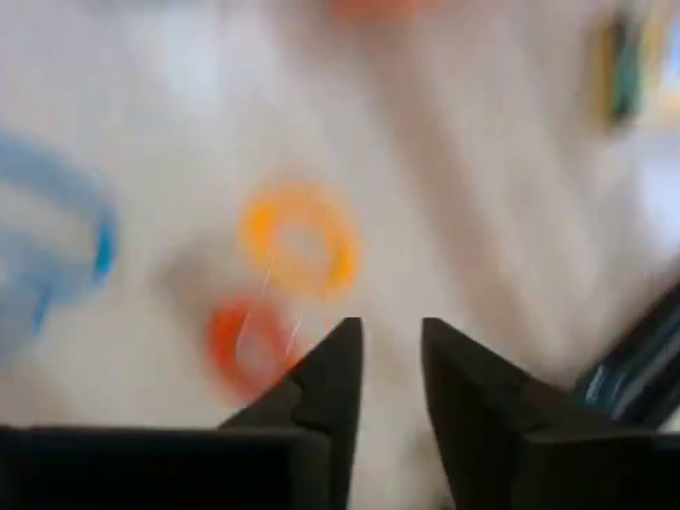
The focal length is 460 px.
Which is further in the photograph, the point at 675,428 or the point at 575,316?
the point at 675,428

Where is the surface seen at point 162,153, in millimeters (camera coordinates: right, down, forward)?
(-73, -42, 192)

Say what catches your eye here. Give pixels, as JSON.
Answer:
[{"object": "orange ring", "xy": [299, 240]}, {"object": "red-orange ring", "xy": [247, 344]}]

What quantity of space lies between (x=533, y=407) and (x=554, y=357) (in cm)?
27.6

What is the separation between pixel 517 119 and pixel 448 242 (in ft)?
0.29

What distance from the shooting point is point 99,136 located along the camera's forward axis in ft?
0.60

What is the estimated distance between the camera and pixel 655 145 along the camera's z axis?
332 mm

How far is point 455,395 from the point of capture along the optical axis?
80 millimetres

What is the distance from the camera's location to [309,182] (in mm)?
221

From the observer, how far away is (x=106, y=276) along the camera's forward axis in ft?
0.62

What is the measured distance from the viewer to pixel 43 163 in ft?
0.57

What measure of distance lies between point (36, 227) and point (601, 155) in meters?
0.33

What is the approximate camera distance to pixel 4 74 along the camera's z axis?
0.17m

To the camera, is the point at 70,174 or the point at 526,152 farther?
the point at 526,152

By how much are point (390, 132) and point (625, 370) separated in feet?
0.81

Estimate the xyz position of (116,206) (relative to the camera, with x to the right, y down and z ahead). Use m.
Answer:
(-0.090, -0.020, 0.187)

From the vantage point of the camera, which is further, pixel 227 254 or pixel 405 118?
pixel 405 118

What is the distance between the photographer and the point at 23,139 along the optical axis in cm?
17.2
